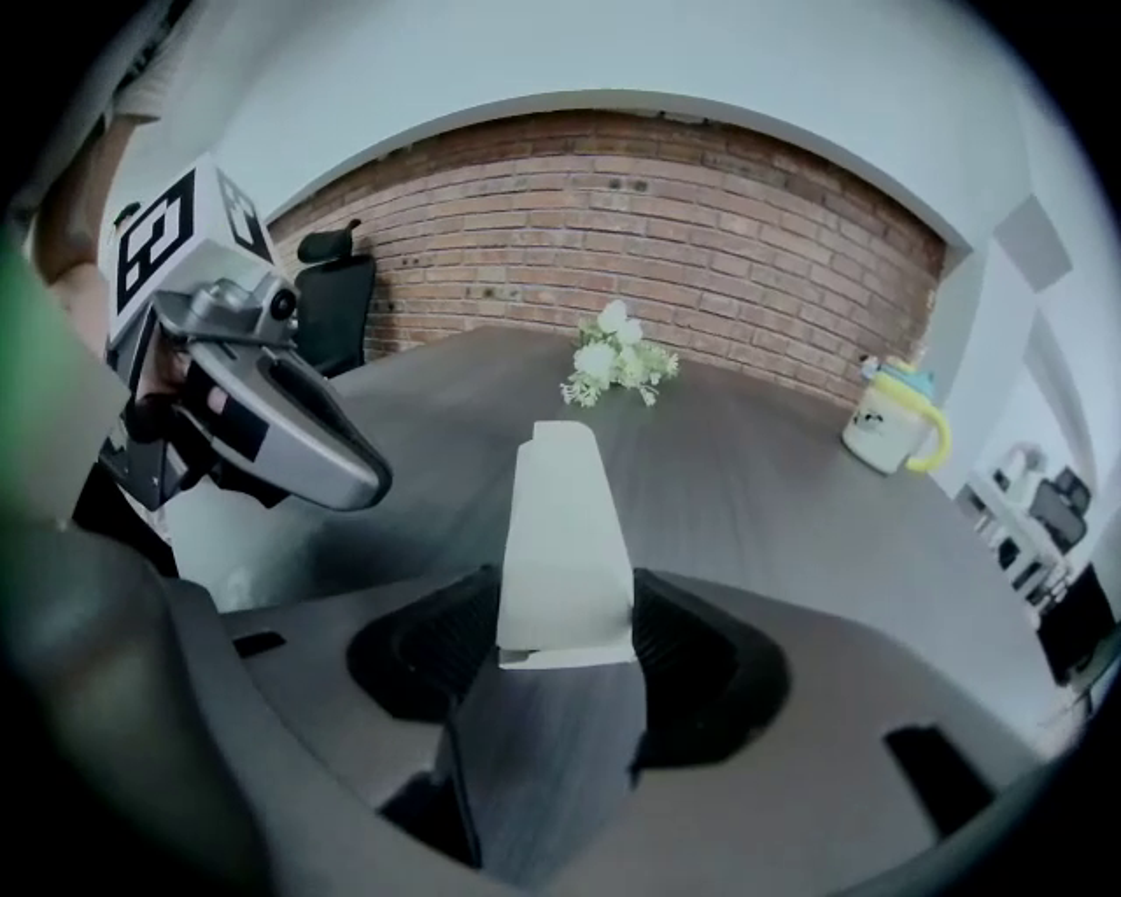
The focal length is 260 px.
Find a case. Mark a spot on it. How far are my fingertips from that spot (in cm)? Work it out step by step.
Where the fingertips would meet: at (545, 568), depth ≈ 10.7 cm
Case: at (561, 526), depth ≈ 12.1 cm
Ahead = object depth - fingertip depth = 12.1 - 10.7 = 1.4 cm
Right of the fingertips ≈ 0.7 cm
Down from the fingertips ≈ -1.5 cm
Total distance = sqrt(ahead^2 + right^2 + down^2) = sqrt(1.4^2 + 0.7^2 + (-1.5)^2) = 2.2 cm
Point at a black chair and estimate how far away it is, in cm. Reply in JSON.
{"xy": [335, 279], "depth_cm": 72.7}
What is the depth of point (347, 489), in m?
0.093
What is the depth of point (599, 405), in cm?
33.2
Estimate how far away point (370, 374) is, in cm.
37.5
